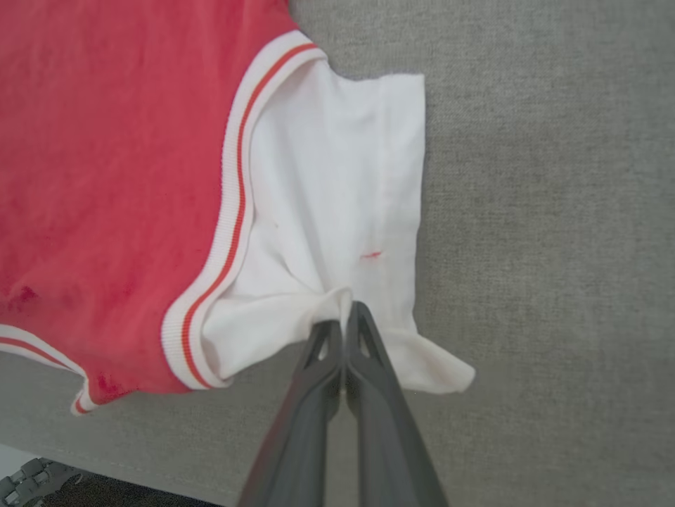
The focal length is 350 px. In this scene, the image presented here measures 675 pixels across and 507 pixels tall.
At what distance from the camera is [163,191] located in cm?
16.7

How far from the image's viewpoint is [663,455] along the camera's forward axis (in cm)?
11.4

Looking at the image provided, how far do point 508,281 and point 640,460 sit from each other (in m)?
0.075

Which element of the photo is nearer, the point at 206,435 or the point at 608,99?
the point at 608,99

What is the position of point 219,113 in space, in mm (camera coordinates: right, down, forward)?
(-52, -62, 152)

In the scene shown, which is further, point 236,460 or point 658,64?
point 236,460

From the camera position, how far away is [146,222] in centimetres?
16.8

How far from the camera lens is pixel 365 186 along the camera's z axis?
0.430 ft

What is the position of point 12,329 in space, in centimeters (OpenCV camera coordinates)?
(-18.0, 4.2, 18.4)

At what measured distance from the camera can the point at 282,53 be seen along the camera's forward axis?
13.6 cm

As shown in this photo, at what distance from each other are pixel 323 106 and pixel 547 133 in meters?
0.086

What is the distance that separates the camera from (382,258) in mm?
129

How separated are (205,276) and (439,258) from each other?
96 millimetres

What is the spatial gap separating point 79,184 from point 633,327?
0.257 meters

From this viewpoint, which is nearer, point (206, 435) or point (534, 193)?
point (534, 193)

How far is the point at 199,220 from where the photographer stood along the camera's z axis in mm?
157

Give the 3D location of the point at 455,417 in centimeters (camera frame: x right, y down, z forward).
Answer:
(4.5, 6.3, 13.2)

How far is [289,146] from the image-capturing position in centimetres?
13.7

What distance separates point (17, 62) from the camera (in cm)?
19.8

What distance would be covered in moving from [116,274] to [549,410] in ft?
0.637
